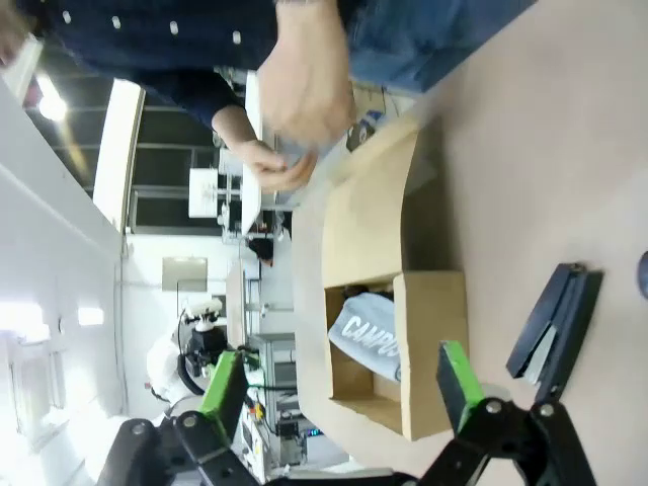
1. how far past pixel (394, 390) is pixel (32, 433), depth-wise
4.4 feet
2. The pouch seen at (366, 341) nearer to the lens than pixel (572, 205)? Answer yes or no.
no
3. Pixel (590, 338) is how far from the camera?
0.8 feet
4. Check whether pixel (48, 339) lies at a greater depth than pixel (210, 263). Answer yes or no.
no
